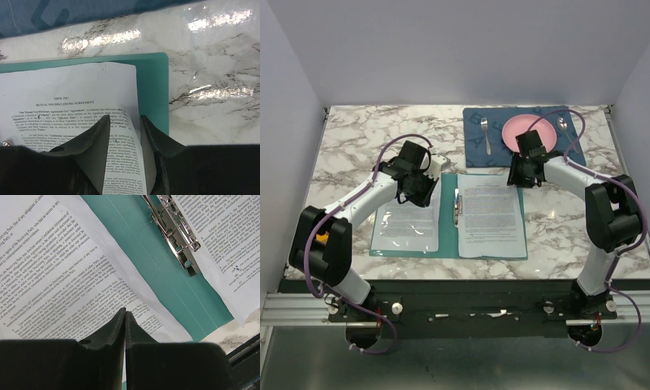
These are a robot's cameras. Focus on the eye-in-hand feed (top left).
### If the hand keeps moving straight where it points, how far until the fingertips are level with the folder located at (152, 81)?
Around 3.4 centimetres forward.

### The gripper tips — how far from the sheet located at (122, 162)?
8.3 centimetres, roughly.

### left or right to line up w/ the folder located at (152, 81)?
Right for the folder located at (152, 81).

